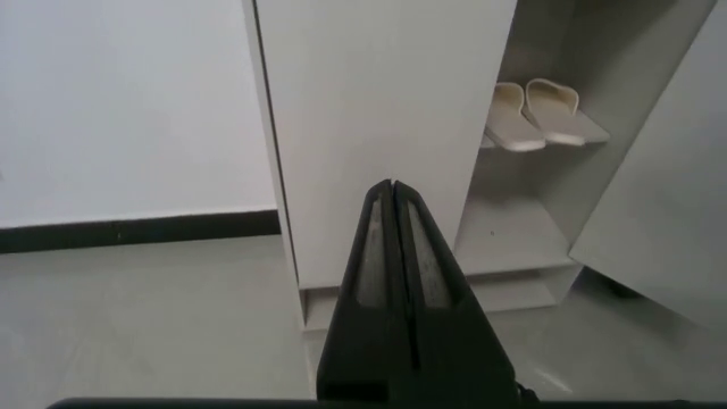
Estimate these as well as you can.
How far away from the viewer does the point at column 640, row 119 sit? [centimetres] It's about 51.0 centimetres away.
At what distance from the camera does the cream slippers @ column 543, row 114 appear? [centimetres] Somewhere near 57.4 centimetres.
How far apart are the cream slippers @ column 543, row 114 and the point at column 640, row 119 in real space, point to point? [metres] Just about 0.123 metres.
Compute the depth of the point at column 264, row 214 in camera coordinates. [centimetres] That's 81.8 centimetres.
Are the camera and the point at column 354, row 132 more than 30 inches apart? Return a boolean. False
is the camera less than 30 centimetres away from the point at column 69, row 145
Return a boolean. False
